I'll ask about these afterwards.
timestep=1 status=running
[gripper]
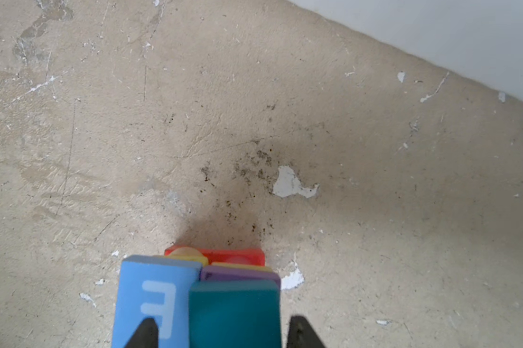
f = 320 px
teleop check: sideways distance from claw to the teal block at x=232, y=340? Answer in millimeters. 4 to the right
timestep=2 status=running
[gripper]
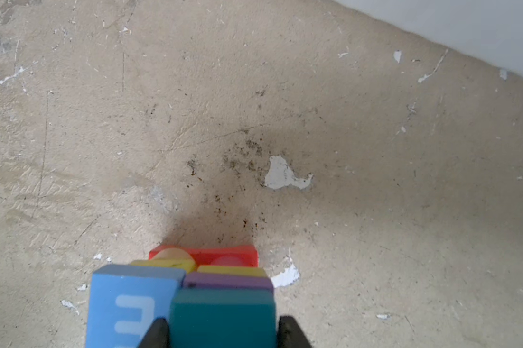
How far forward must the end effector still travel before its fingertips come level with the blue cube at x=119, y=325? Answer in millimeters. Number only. 5
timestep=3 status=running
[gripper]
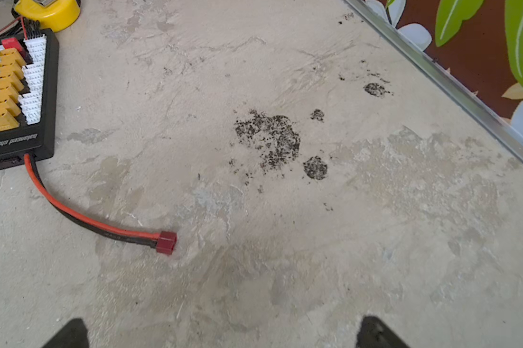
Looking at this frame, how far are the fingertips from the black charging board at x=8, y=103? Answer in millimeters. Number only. 258
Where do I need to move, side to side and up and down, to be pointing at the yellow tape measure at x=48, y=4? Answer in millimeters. 173 to the left; 69 up
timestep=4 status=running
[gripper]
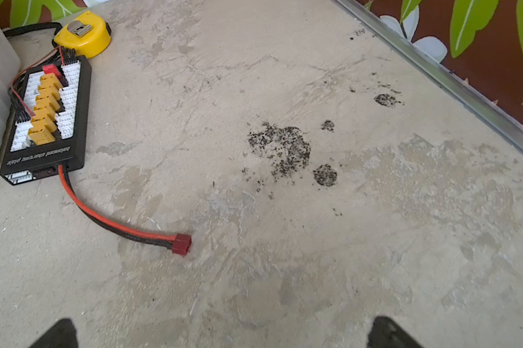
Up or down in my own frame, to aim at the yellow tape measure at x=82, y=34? up
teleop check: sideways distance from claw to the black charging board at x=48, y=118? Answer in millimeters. 159 to the left
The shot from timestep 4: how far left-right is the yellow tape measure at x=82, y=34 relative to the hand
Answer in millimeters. 157 to the left
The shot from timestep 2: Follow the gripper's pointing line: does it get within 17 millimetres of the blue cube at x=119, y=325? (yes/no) no
